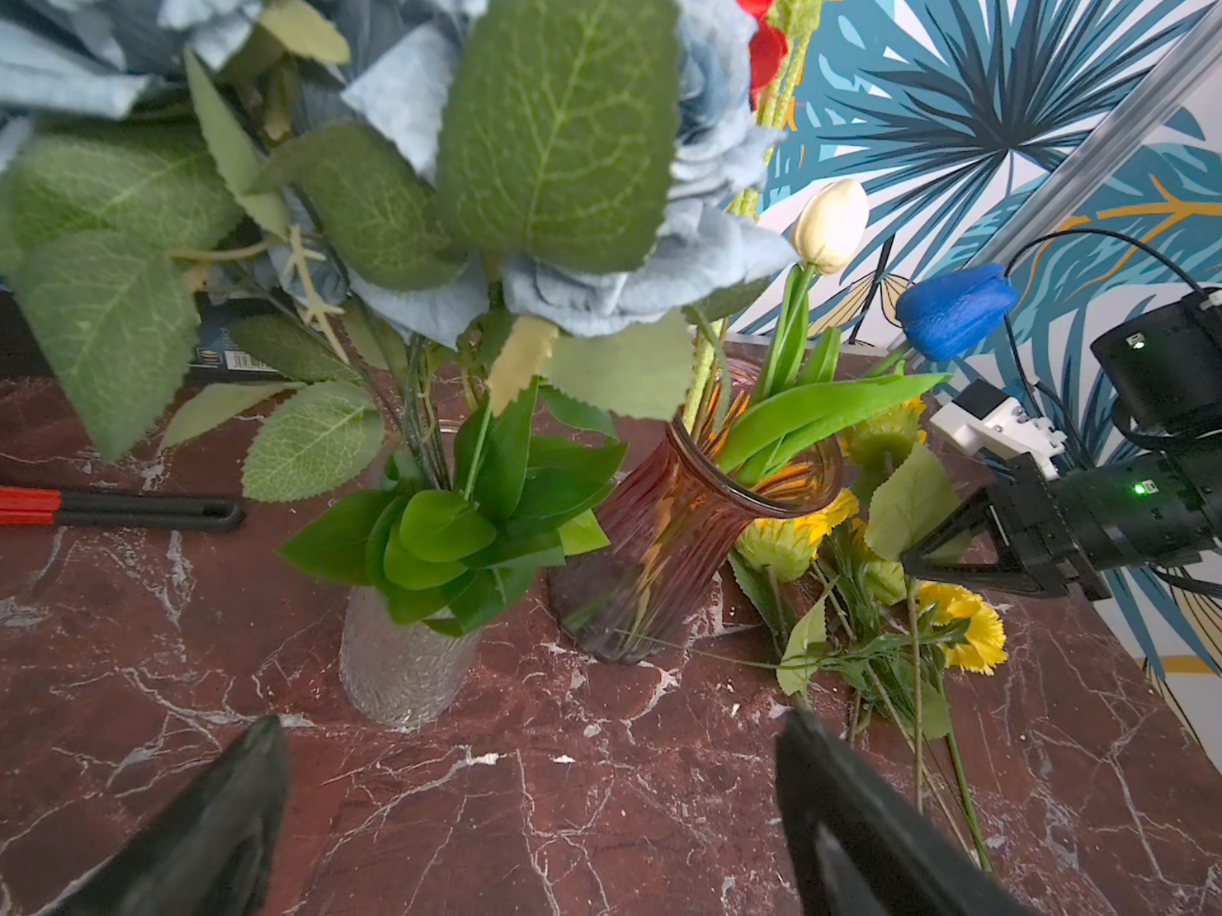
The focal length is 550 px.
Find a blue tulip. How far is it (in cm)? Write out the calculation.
Position in the image: (955, 309)
Edges: (943, 274), (975, 345)
Apparent size = √((975 − 943)² + (345 − 274)²) = 78 px
Actual size ≈ 3.3 cm
Depth = focal length × actual size ÷ apparent size = 550 × 3.3 ÷ 78 = 23.3 cm
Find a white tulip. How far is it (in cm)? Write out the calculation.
Position in the image: (828, 233)
Edges: (803, 208), (863, 239)
Apparent size = √((863 − 803)² + (239 − 208)²) = 68 px
Actual size ≈ 3.4 cm
Depth = focal length × actual size ÷ apparent size = 550 × 3.4 ÷ 68 = 27.5 cm
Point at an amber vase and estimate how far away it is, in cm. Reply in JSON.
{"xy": [629, 591], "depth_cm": 35.3}
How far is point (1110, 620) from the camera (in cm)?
63.5
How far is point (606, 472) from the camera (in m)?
0.232
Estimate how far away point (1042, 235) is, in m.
0.698
